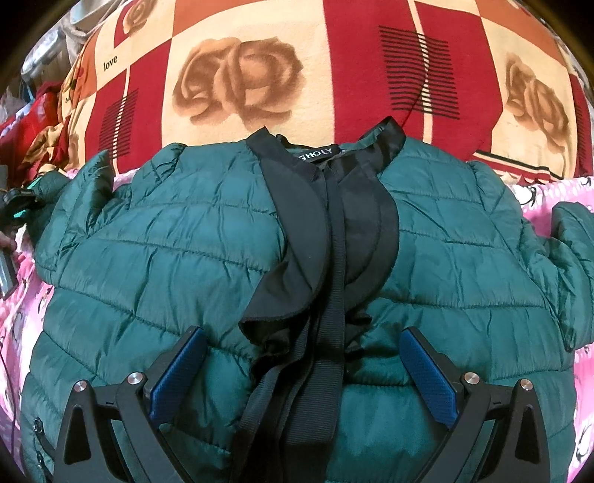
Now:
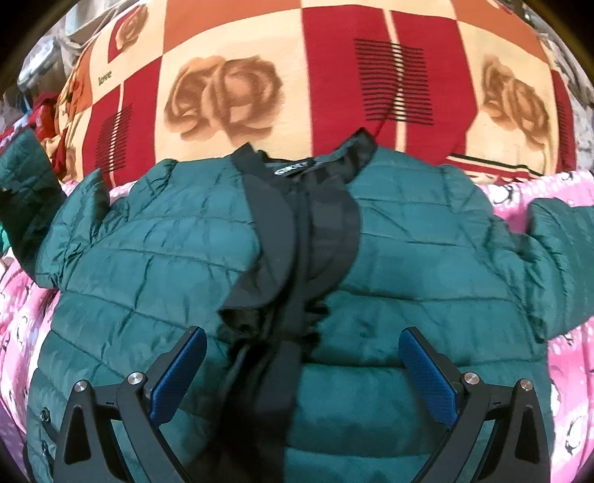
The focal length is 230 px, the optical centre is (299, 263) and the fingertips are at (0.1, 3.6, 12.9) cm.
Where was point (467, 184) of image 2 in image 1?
[498, 182]
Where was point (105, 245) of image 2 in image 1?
[103, 235]
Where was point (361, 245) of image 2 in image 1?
[400, 243]
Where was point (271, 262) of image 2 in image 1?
[300, 260]
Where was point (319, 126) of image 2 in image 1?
[342, 113]
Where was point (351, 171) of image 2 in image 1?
[381, 161]
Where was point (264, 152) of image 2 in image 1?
[283, 137]
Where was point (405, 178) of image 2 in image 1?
[436, 172]
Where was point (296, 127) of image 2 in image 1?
[317, 113]
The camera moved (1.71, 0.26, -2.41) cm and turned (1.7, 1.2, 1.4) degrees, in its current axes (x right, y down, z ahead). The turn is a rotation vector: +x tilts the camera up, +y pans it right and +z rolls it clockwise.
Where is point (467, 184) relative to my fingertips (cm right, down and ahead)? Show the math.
Same point in image 1: (498, 182)
Lens distortion: too large to triangulate
Depth ≈ 19.6 cm
Right of the camera ≈ 19.0 cm
Down from the camera ≈ -8.9 cm
Offset = (right, down, depth) - fingertips = (19.0, -8.9, 19.6) - (0.1, 3.6, 12.9) = (18.9, -12.5, 6.7) cm
Between the fingers? no
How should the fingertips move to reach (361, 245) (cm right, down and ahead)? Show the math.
Same point in image 1: (400, 243)
Lens distortion: too large to triangulate
Depth ≈ 16.9 cm
Right of the camera = (x - centre x) * depth / focal length = (361 - 299) * 16.9 / 230 = 4.6 cm
Down from the camera = (y - centre y) * depth / focal length = (245 - 263) * 16.9 / 230 = -1.3 cm
Offset = (right, down, depth) - fingertips = (4.6, -1.3, 16.9) - (0.1, 3.6, 12.9) = (4.5, -4.9, 4.0) cm
Between the fingers? no
